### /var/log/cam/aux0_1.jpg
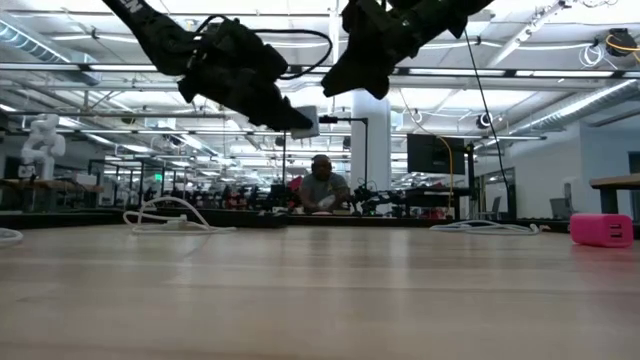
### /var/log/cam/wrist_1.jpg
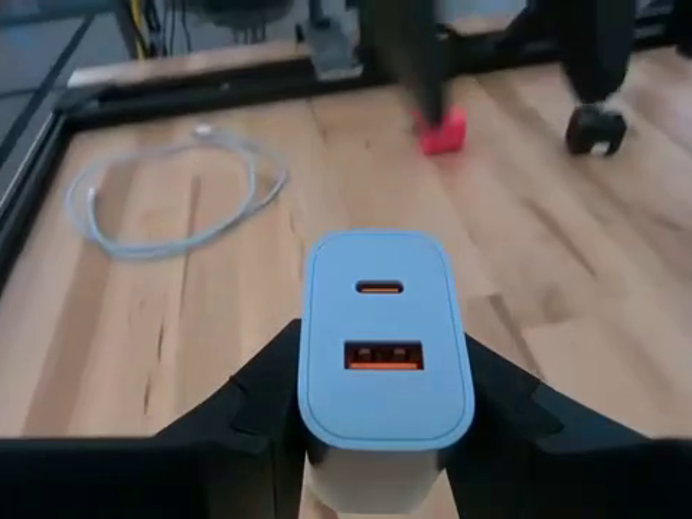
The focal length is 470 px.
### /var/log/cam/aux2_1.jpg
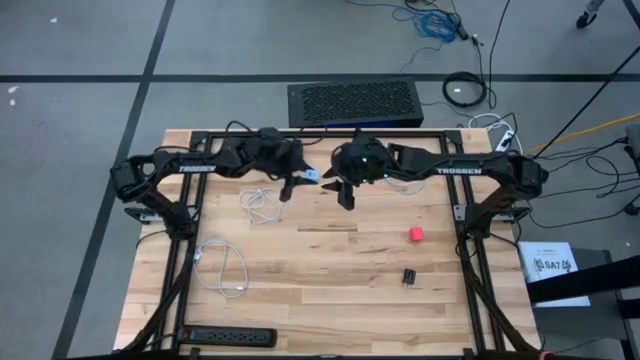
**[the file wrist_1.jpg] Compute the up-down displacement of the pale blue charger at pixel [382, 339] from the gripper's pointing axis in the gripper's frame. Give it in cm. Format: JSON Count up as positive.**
{"up_cm": 1.7}

